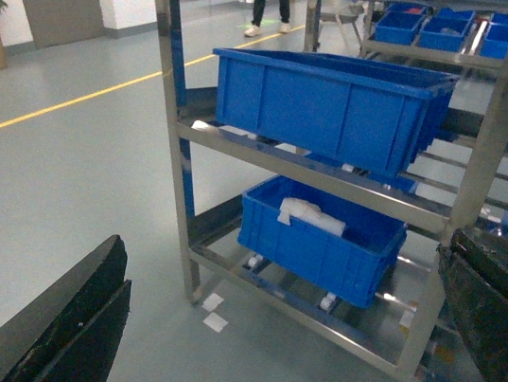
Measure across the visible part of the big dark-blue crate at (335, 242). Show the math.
Physical size ≈ 41.4 cm
Opposite edges: (243, 196), (386, 267)
Apparent size = √((386 - 243)² + (267 - 196)²) = 160 px
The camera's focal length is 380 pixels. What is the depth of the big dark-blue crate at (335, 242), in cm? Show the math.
Depth = focal length × physical size / apparent size = 380 × 41.4 / 160 = 98.3 cm
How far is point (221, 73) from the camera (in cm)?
86.8
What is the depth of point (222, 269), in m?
1.065
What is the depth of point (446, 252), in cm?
10.0
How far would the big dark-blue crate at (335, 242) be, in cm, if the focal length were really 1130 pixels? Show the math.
Depth = focal length × physical size / apparent size = 1130 × 41.4 / 160 = 292.4 cm
